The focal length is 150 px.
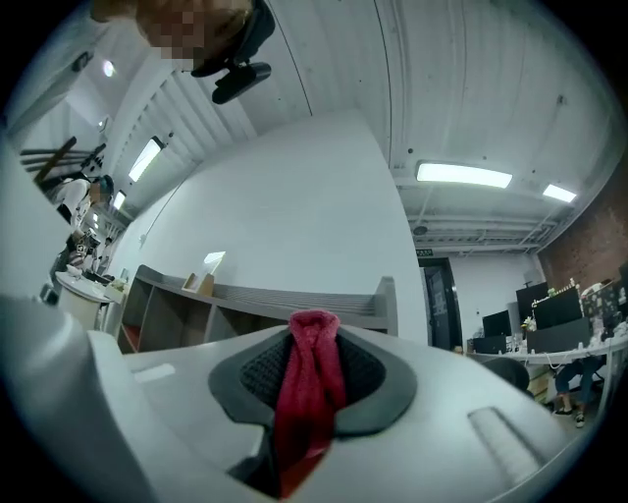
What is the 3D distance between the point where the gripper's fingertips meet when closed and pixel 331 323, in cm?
2.4

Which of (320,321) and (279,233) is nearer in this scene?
(320,321)

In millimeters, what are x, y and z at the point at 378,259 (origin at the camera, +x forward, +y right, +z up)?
(315, 145, -18)

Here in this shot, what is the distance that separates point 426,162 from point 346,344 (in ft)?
5.115

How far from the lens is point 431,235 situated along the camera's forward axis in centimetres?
229.9

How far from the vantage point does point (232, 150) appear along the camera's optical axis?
4.021ft

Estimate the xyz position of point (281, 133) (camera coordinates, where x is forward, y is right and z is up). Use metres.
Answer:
(1.030, -0.263, 0.983)

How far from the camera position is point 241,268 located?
408mm

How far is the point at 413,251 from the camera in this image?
301 mm

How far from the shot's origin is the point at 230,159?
104.6 cm

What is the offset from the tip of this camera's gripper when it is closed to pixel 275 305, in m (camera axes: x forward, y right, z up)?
(0.199, -0.074, -0.062)

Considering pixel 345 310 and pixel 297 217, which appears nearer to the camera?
pixel 345 310

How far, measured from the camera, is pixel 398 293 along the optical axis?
0.268 metres

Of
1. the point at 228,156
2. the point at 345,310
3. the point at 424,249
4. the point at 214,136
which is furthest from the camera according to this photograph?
the point at 424,249

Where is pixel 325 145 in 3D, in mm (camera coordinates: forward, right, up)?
(670, 64, 543)

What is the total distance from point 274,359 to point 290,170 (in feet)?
2.267

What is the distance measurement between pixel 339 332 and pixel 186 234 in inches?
33.94

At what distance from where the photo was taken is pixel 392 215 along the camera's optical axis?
14.21 inches

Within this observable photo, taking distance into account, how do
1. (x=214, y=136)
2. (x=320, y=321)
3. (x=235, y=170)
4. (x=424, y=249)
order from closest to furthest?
1. (x=320, y=321)
2. (x=235, y=170)
3. (x=214, y=136)
4. (x=424, y=249)

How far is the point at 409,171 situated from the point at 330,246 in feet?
6.129

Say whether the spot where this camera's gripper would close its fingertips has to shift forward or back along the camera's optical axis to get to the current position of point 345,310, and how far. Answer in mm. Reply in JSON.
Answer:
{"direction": "forward", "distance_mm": 159}

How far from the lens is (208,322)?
196mm

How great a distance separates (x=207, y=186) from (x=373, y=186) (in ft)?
3.520

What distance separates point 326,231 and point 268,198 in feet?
0.976

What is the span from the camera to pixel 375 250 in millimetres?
328

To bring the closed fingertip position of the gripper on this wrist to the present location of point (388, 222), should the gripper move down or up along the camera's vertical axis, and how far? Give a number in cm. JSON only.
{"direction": "up", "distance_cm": 12.8}
